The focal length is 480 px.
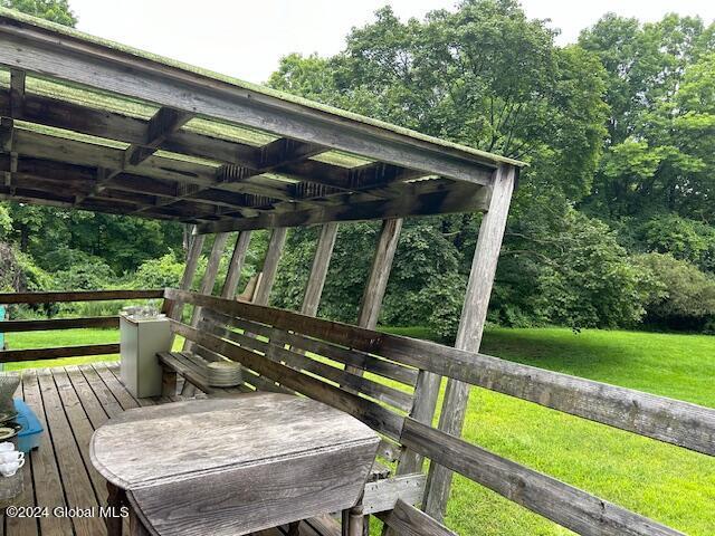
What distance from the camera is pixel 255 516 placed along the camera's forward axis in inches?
56.3

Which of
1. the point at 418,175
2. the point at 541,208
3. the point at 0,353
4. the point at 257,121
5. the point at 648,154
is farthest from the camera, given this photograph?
the point at 648,154

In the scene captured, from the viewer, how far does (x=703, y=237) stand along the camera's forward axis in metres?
17.4

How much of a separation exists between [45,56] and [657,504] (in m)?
4.88

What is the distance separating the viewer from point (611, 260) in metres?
9.38

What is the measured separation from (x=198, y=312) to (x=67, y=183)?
6.91 feet

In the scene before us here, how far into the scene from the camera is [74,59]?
153cm

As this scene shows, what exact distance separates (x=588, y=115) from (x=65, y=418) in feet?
35.0

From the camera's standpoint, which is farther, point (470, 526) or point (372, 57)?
point (372, 57)

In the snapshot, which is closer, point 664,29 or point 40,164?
point 40,164

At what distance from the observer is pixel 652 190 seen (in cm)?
1945

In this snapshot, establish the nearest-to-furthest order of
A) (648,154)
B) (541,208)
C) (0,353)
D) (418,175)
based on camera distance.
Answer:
(418,175) < (0,353) < (541,208) < (648,154)

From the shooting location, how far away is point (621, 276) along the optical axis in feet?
30.2

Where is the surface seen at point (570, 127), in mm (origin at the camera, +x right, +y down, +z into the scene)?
(4372, -2880, 9812)

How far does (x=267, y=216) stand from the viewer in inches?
183

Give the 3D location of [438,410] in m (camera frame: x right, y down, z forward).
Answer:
(1.01, 1.78, 5.98)

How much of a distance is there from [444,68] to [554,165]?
3.13 m

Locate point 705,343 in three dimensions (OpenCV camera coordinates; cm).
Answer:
(964, 209, 1323)

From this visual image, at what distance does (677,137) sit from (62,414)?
20907 millimetres

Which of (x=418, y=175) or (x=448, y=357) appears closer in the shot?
(x=448, y=357)

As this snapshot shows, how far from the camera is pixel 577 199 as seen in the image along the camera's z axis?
12023 millimetres

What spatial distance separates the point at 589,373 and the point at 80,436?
353 inches

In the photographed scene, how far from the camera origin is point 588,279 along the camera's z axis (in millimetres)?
9320
